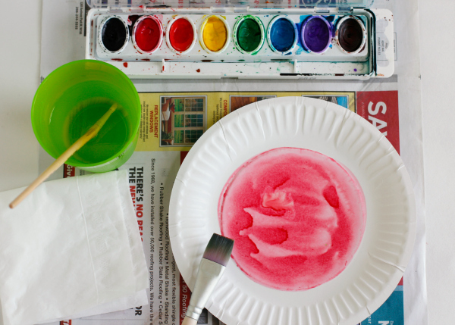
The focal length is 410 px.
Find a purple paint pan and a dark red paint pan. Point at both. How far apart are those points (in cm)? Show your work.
Purple paint pan: at (316, 34), depth: about 29.6 cm
Dark red paint pan: at (147, 34), depth: about 29.7 cm
Offset across the image: about 12.2 cm
Depth offset = 29.7 - 29.6 = 0.1 cm
Distance = sqrt(offset across the image^2 + depth offset^2) = sqrt(12.2^2 + 0.1^2) = 12.2 cm
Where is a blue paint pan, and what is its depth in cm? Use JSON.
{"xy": [282, 35], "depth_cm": 29.7}
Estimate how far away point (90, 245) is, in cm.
28.7
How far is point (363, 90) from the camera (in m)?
0.304
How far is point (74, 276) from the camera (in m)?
0.284
